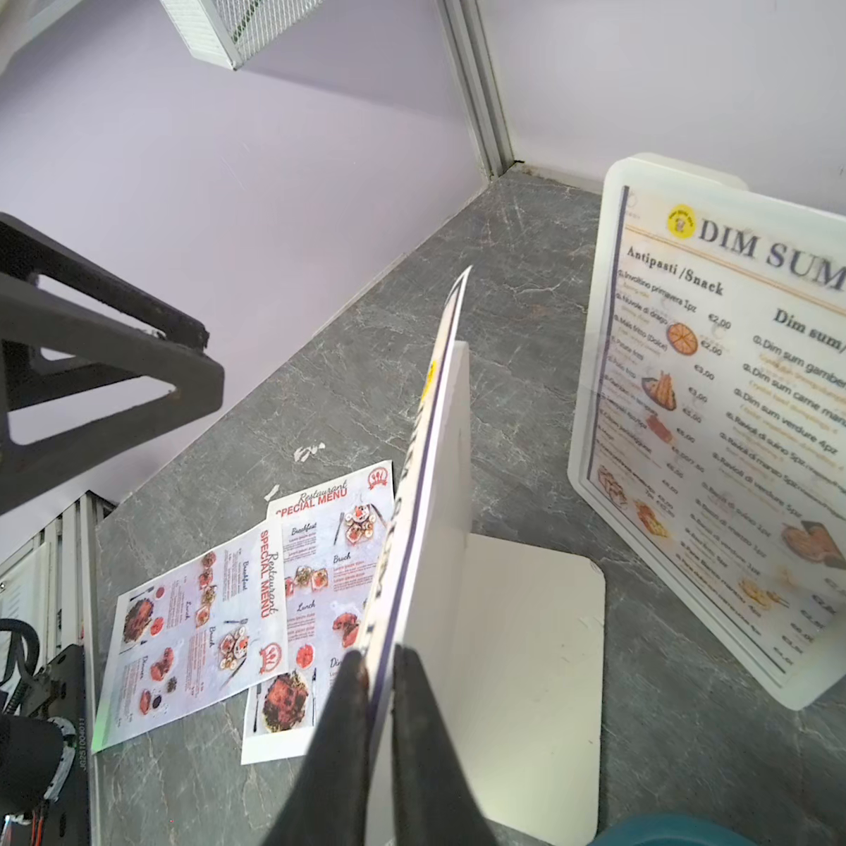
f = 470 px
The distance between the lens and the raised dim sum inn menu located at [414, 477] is 5 inches.
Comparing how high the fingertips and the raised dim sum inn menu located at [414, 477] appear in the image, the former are lower.
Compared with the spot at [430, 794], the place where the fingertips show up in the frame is higher.
